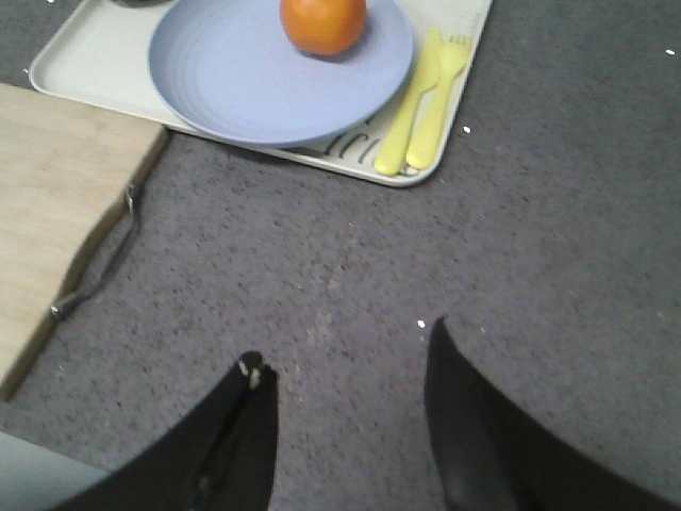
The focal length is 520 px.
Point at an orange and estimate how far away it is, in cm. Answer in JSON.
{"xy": [322, 27], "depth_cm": 42.5}
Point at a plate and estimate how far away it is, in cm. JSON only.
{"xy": [228, 69], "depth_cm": 47.5}
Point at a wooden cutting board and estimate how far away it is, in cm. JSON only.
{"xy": [71, 157], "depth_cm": 42.2}
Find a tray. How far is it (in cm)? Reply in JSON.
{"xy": [93, 63], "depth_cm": 48.5}
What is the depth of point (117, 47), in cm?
49.3
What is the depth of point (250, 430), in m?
0.093
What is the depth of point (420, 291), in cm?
37.4
